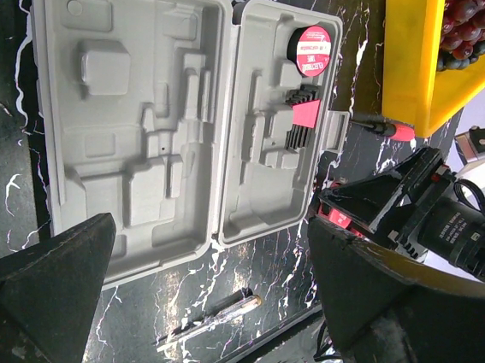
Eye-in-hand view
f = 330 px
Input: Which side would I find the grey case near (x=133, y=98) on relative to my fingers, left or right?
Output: Left, judging by the image.
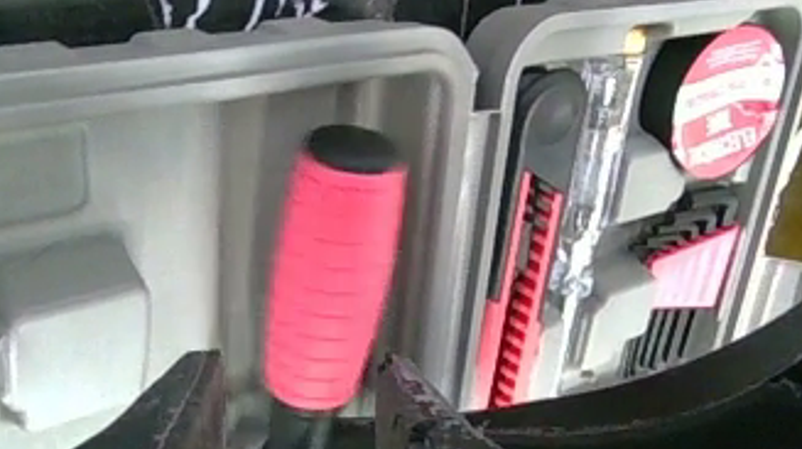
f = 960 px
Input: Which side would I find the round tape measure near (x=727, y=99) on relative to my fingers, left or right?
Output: Right, judging by the image.
